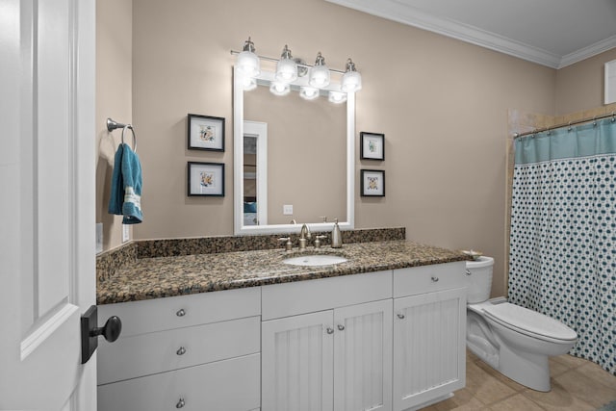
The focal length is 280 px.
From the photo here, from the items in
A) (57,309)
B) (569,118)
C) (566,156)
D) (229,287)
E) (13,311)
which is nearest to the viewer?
(13,311)

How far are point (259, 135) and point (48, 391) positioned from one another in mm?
1543

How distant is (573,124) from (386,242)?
1.78m

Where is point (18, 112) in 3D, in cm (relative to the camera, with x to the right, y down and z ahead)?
(-37, -12, 36)

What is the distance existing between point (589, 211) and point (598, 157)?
0.40 m

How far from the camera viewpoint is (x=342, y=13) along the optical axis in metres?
1.97

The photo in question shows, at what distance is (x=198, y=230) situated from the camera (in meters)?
1.64

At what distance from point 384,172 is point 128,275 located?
171cm

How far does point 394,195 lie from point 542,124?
1949 millimetres

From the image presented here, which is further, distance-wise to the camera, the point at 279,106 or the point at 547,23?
the point at 547,23

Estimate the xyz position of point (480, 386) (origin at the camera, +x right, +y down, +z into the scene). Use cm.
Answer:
(114, 120, 185)

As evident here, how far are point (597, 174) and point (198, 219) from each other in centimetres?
281

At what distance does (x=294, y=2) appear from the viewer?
1843 millimetres

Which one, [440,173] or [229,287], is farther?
[440,173]

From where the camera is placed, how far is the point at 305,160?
1.89 metres

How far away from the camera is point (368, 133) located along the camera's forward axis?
6.70ft

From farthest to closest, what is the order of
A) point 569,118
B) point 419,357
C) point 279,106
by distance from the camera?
point 569,118
point 279,106
point 419,357

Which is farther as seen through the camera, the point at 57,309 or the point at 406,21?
the point at 406,21

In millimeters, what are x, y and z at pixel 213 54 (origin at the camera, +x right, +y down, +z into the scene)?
(-565, -901, 1662)

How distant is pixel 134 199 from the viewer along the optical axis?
3.84 feet

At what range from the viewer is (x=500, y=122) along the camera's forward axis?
257cm

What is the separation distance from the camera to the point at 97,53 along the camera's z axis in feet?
3.60

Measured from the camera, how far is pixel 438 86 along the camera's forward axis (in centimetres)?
229
